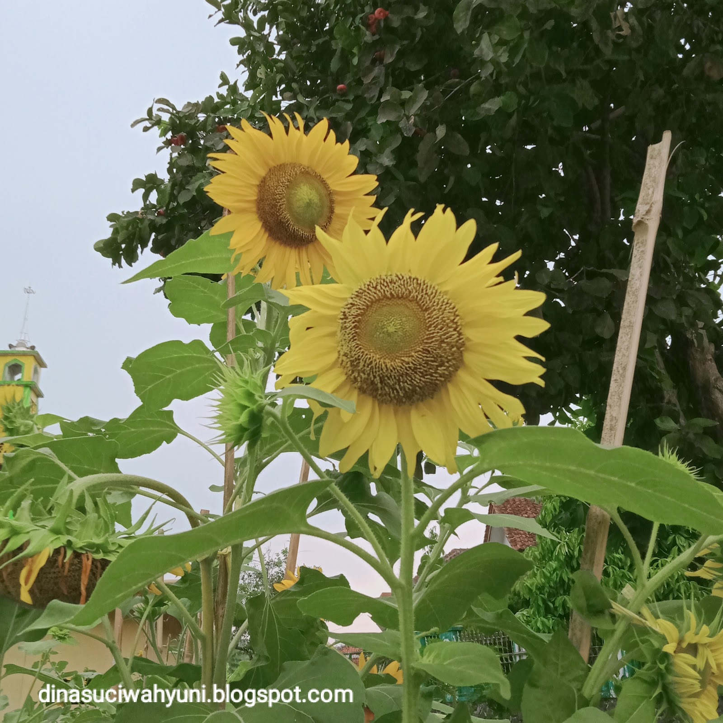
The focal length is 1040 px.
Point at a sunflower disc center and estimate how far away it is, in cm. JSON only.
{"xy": [400, 339], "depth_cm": 94.3}
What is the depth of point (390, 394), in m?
0.931
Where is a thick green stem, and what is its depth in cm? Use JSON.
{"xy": [227, 615], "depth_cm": 109.0}
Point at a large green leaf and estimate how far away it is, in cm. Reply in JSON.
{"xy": [199, 544], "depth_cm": 84.3}
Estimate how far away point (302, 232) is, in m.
1.226
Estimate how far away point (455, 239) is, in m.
0.944
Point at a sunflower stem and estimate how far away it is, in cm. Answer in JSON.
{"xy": [208, 622], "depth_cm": 111.3}
